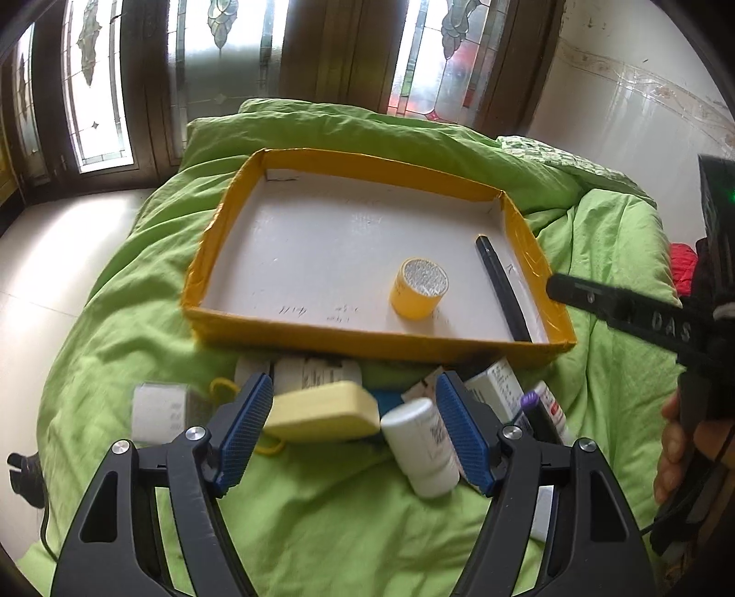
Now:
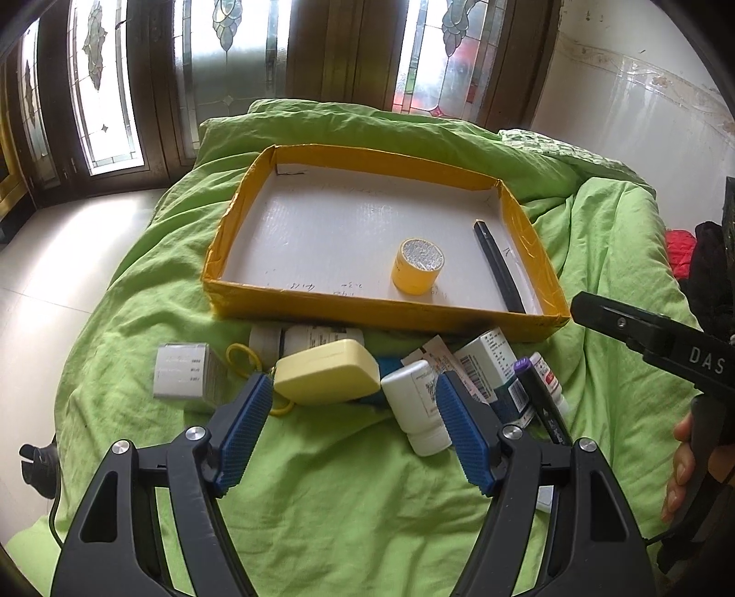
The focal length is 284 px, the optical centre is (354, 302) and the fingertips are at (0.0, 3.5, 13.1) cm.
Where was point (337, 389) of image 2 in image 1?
[332, 433]
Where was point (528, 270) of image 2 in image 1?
[532, 290]
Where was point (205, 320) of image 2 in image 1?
[186, 349]
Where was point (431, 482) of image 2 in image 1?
[432, 523]
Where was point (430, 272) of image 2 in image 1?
[433, 297]
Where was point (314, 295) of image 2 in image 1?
[306, 326]
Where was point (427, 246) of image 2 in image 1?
[430, 267]
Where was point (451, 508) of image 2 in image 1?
[453, 546]
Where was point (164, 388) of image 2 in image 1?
[142, 433]
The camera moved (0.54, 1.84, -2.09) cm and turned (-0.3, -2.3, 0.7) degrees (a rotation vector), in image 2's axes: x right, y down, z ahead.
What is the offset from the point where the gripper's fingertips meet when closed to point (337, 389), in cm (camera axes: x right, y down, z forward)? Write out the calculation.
Same point in image 1: (332, 433)
Lens distortion: too large to triangulate
Depth by eye ≈ 16.5 cm
Right of the camera ≈ -1.0 cm
Down from the camera ≈ 5.3 cm
Offset = (right, down, depth) − fingertips = (-1.0, 5.3, 16.5) − (0.0, 3.5, 13.1) = (-1.0, 1.8, 3.4) cm
Would the fingertips close on that exact spot? no
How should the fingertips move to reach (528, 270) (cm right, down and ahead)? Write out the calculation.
Same point in image 1: (532, 290)
Lens distortion: large, but it has little effect on this depth
With the camera's turn undone = (532, 290) rotated by (0.3, 2.3, -0.7) degrees = (548, 286)
Disparity in x = 548 − 528 = 20 px
Pixels from centre = 548 − 354 = 194 px
Depth = (focal length × move right − pixels from centre × move ahead) ÷ disparity = (284 × 0.54 − 194 × (-2.09)) ÷ 20 = (153.36 − (-405.46)) ÷ 20 = 558.82 ÷ 20 = 27.9 cm
Right of the camera ≈ 19.9 cm
Down from the camera ≈ -3.6 cm
Offset = (right, down, depth) − fingertips = (19.9, -3.6, 27.9) − (0.0, 3.5, 13.1) = (19.9, -7.1, 14.8) cm
Would the fingertips close on that exact spot? no
